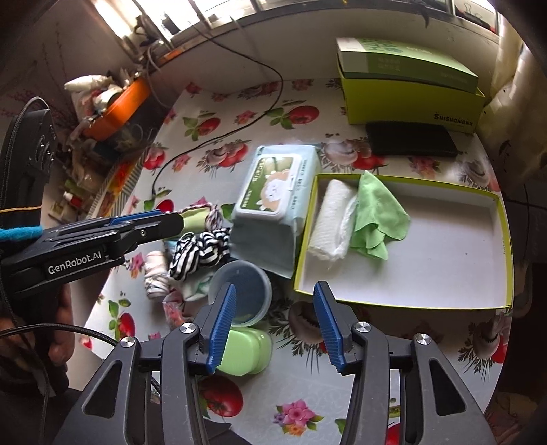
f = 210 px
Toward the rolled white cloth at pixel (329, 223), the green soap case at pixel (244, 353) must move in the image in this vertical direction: up.
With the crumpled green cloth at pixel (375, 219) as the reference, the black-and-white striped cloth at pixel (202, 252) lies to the left in the picture.
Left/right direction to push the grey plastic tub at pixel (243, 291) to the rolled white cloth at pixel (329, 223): right.
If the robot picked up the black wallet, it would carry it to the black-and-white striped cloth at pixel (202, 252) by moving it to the left in the frame.
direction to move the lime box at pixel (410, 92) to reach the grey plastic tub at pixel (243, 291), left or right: left
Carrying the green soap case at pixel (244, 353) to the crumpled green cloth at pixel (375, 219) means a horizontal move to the right in the frame.
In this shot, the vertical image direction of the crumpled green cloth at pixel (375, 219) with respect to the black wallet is down.
